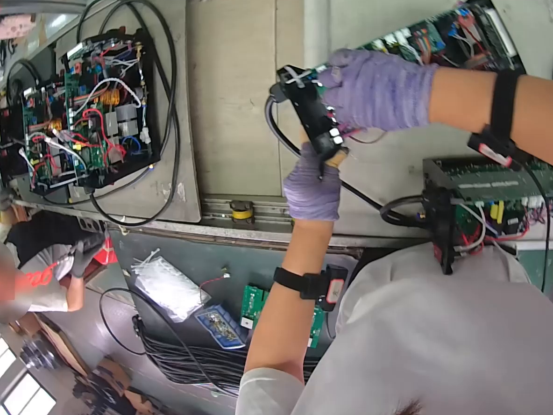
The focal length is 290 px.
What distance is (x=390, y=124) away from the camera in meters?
0.262

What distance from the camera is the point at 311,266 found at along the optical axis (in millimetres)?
380

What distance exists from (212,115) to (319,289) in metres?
0.501

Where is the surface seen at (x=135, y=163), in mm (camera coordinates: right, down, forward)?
(-335, -99, 612)

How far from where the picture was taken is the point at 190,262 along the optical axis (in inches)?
29.60

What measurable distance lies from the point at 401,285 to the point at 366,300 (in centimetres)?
5.2

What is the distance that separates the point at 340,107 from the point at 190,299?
2.405 feet

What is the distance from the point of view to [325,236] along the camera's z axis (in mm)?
388

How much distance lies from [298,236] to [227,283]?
415 mm

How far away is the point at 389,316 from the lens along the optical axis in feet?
0.933

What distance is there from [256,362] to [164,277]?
55.2 centimetres

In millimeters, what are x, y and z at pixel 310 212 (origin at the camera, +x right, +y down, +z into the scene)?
(44, 6, 368)

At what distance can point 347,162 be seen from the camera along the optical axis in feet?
1.745

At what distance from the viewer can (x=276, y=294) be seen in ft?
1.254

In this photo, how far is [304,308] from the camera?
0.371 metres

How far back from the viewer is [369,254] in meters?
0.568

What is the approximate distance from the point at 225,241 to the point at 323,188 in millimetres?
388

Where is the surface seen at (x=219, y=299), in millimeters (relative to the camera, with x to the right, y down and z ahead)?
(-167, 258, 771)
